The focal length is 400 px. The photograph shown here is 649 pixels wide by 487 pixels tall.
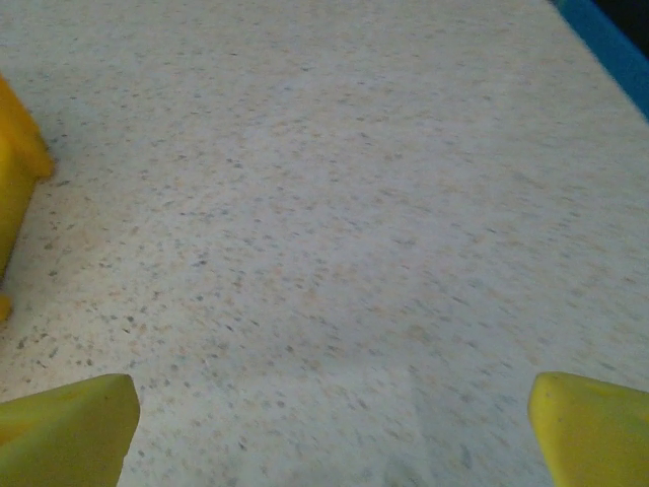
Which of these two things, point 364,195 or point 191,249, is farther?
point 364,195

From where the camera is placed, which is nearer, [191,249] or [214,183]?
[191,249]

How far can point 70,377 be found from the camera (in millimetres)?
173

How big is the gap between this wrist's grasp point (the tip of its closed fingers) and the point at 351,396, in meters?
0.088

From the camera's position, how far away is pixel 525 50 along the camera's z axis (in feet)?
1.082

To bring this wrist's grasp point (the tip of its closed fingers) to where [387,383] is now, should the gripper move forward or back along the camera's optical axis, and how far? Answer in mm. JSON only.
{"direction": "forward", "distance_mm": 85}

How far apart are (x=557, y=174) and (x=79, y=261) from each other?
28.7 centimetres

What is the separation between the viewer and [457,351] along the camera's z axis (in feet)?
0.616

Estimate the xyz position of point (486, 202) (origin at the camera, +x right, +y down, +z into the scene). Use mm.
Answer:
(96, -27, 238)

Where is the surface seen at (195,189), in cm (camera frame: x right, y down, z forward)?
(-7.7, -3.4, 23.2)

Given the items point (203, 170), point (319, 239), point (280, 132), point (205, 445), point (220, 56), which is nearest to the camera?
point (205, 445)

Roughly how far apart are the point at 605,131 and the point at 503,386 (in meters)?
0.212

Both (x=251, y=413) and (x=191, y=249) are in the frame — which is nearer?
(x=251, y=413)

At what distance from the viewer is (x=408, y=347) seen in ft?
0.615

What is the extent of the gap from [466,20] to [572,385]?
0.363 meters

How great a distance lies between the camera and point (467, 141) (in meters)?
0.266

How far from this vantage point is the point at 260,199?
0.756 ft

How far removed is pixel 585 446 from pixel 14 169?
0.869 feet

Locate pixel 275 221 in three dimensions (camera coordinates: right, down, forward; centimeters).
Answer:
(-2.8, -1.4, 22.3)

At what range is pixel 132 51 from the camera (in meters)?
0.302

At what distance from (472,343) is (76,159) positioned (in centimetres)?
24.9

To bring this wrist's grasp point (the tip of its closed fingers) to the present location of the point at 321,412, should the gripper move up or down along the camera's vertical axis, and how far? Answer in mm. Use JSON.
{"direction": "down", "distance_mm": 36}

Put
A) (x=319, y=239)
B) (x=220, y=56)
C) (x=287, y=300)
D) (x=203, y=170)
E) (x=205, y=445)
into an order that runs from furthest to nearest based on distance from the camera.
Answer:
1. (x=220, y=56)
2. (x=203, y=170)
3. (x=319, y=239)
4. (x=287, y=300)
5. (x=205, y=445)

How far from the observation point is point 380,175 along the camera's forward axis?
245mm

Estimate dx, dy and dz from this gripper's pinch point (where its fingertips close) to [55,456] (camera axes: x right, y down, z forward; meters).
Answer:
(-0.048, 0.001, -0.025)

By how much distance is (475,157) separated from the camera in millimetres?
258

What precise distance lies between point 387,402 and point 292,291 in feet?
0.226
